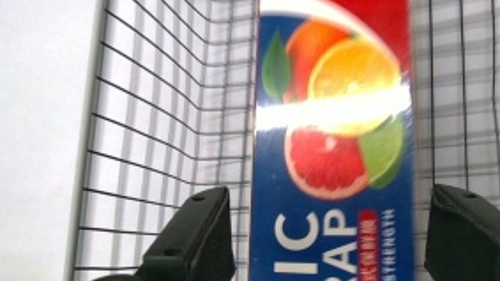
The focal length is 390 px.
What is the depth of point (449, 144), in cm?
15.9
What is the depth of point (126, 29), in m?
0.238
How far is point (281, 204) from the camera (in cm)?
11.9
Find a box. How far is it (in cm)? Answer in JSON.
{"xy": [331, 241], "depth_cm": 11.2}
